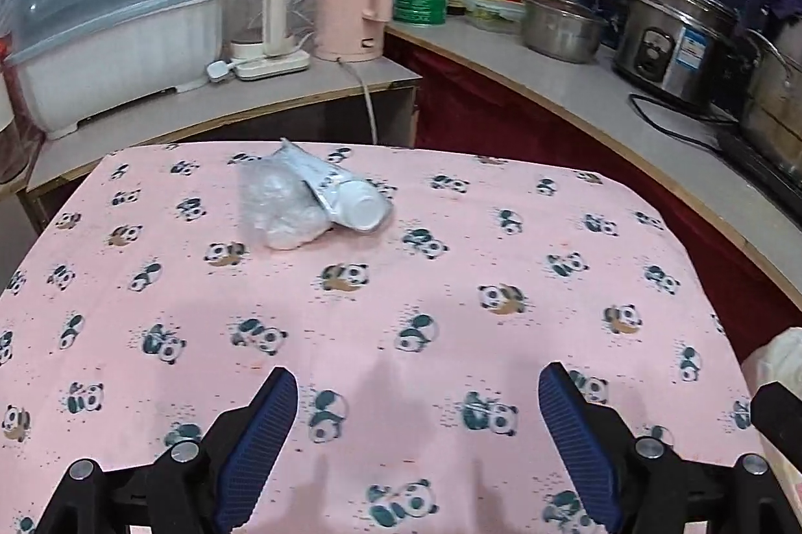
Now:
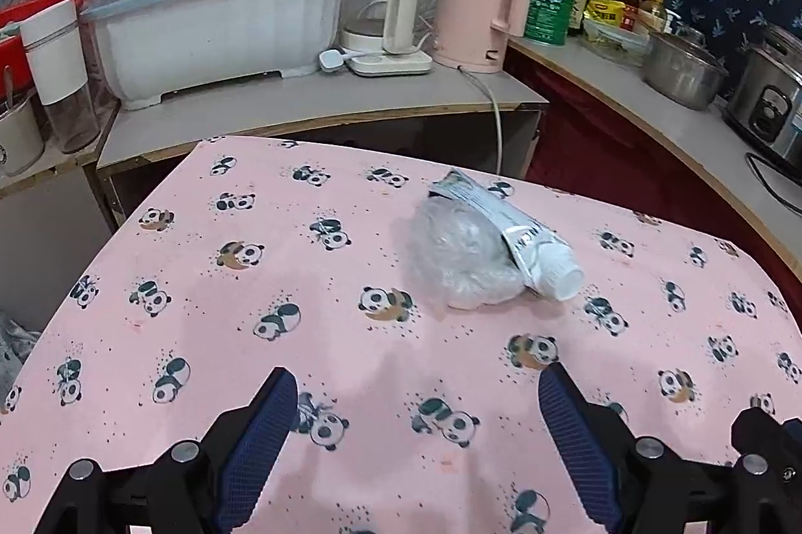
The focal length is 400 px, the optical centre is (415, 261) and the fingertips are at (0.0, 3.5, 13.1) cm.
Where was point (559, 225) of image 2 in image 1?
[389, 175]
